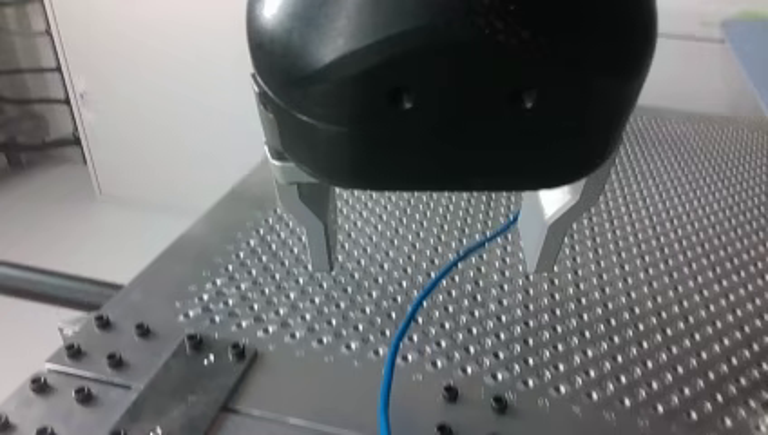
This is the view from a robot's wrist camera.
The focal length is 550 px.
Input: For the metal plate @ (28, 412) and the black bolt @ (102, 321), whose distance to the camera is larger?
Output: black bolt
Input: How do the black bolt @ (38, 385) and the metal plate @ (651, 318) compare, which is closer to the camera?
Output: black bolt
